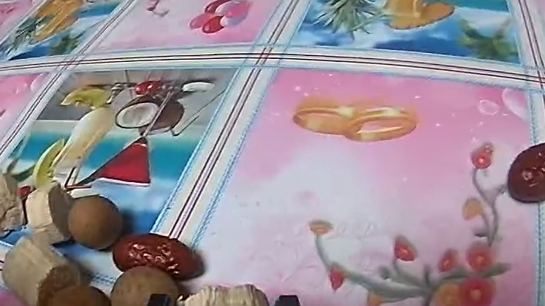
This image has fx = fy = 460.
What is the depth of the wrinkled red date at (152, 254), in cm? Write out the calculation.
Real size ≈ 3.2 cm
Endpoints: (112, 248), (199, 261)
Size in pixels = √((199 - 112)² + (261 - 248)²) = 88 px
Depth = focal length · real size / size in pixels = 460 · 3.2 / 88 = 16.7 cm
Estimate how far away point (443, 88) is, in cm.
18.5
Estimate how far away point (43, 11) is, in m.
0.395
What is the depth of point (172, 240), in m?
0.162
